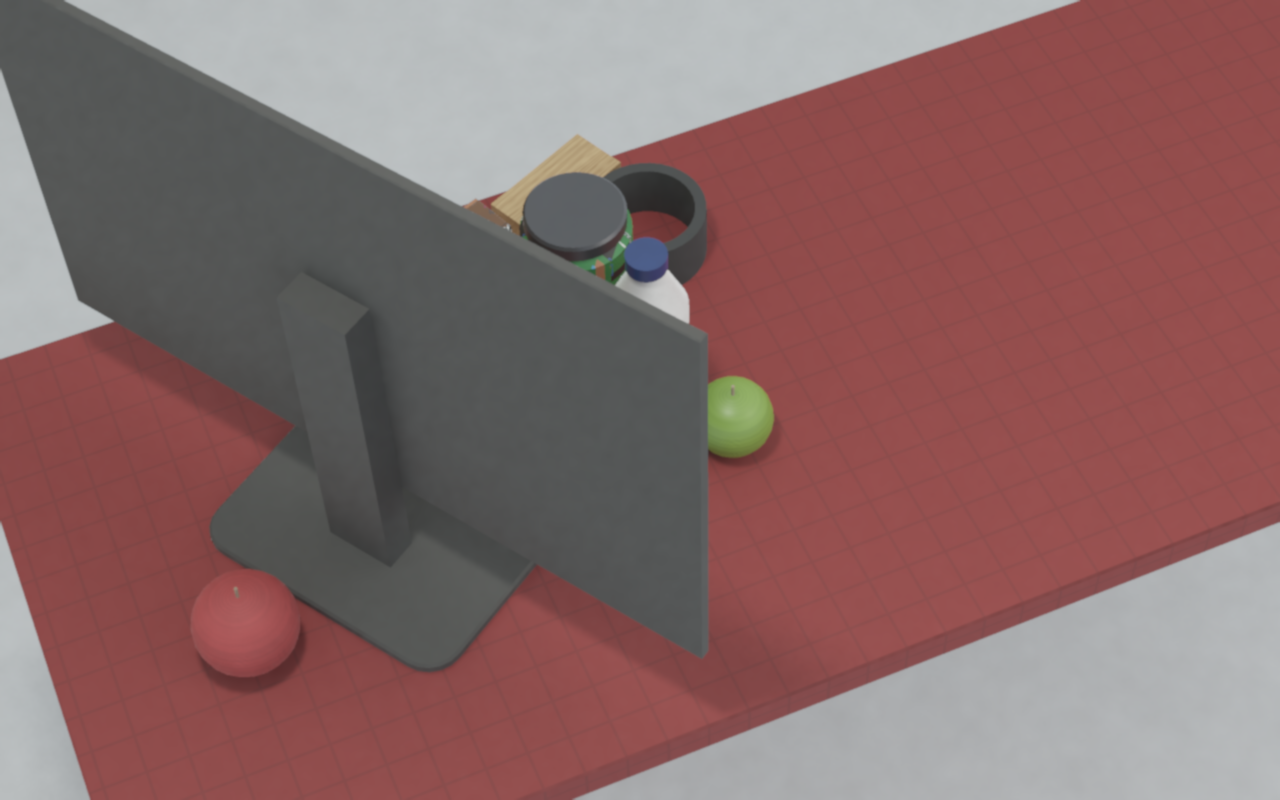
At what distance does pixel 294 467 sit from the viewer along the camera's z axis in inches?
70.63

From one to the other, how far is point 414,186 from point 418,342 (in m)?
0.15

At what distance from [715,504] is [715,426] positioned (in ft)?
0.19

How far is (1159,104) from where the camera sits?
78.79 inches

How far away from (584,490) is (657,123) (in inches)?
59.66

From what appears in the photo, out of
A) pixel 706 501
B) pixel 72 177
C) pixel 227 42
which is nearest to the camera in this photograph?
pixel 706 501

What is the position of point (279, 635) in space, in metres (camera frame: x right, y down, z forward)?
(-0.246, 0.160, 1.662)

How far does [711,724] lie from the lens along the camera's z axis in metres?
1.67

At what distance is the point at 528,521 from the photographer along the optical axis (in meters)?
1.62

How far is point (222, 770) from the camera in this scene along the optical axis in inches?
65.28

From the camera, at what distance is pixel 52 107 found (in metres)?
1.60

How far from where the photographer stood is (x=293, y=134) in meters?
1.44

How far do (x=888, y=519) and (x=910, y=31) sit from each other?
143.8 centimetres

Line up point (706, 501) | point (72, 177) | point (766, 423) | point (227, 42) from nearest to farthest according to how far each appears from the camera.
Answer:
point (706, 501), point (72, 177), point (766, 423), point (227, 42)

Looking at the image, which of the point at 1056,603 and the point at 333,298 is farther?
the point at 1056,603

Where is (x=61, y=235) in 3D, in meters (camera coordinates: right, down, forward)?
(-0.412, -0.117, 1.738)

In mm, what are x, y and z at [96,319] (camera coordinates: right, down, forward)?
(-633, -94, 2838)

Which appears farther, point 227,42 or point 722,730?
point 227,42

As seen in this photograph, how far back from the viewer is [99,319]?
9.312ft

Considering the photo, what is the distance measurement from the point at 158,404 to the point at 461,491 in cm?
31.9

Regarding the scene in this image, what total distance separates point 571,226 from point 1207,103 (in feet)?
1.91

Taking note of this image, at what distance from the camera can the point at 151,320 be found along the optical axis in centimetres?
175.0
